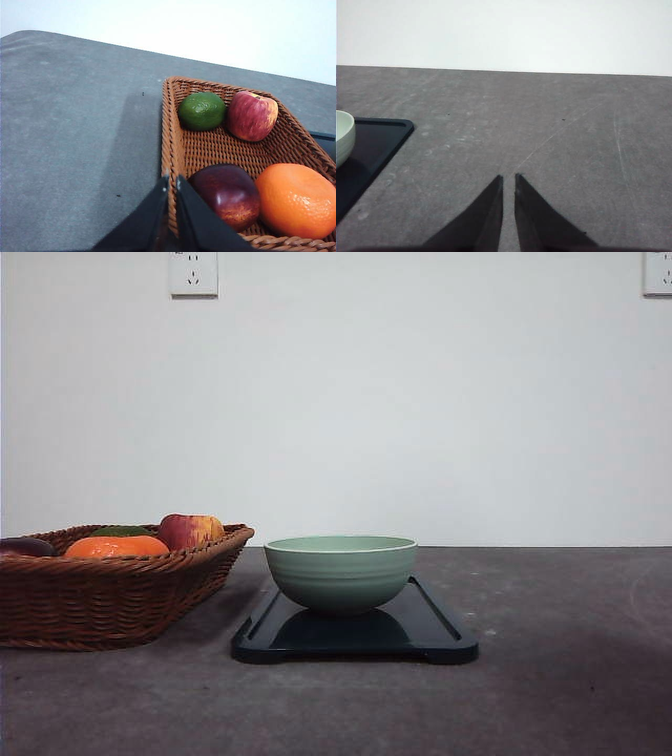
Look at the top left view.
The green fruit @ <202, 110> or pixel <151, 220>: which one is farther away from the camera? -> the green fruit @ <202, 110>
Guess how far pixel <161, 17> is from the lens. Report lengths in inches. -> ~25.5 inches
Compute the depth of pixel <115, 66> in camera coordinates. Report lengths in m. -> ~0.556 meters
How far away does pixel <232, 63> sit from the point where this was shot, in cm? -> ~72.3 centimeters
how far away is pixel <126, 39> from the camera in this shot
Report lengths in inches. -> ~26.6 inches
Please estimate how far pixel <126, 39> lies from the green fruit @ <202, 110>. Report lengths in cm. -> ~44.4 centimeters
